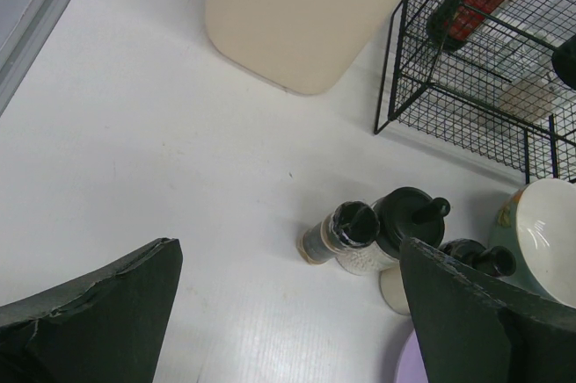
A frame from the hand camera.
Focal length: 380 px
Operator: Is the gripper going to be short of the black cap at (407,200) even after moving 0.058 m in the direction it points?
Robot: Yes.
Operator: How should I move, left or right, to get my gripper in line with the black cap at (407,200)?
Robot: Right.
